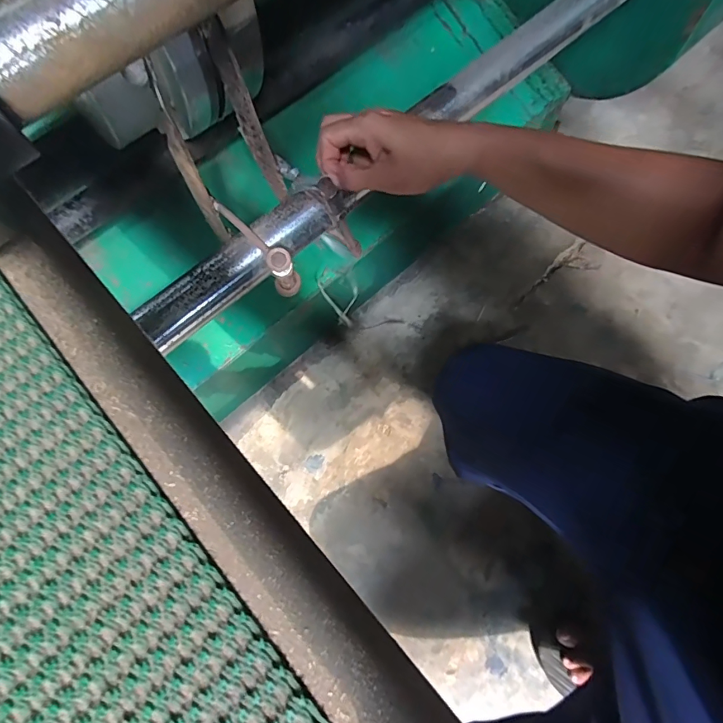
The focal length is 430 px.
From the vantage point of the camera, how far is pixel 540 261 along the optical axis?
99.8 cm

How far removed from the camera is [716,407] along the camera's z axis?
20.21 inches

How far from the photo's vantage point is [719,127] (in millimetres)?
1120

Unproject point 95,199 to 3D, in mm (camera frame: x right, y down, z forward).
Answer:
(-354, -216, 573)

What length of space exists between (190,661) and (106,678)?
1.7cm

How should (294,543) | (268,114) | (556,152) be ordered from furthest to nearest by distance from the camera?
(268,114), (556,152), (294,543)

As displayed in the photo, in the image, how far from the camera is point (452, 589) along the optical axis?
731 millimetres

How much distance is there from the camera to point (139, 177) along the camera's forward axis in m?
0.585

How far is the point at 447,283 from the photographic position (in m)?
0.946

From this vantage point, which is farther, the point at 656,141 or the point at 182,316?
the point at 656,141

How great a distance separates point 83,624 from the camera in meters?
0.087

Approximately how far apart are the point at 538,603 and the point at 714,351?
24.59 inches

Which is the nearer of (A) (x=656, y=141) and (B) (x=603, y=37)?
(B) (x=603, y=37)

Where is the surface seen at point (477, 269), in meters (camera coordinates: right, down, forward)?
(0.264, -0.209, 0.985)

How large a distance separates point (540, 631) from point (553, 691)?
0.271ft

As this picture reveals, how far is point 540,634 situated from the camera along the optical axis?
695 mm

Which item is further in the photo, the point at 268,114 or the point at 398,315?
the point at 398,315

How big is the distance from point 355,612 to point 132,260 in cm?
64.9

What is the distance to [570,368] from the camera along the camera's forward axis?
1.787 ft

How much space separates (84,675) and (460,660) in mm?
766

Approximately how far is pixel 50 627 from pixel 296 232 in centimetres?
39.6

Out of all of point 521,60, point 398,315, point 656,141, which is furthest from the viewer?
point 656,141

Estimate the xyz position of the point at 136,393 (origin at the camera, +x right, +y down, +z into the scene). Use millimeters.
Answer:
(-132, 19, 251)
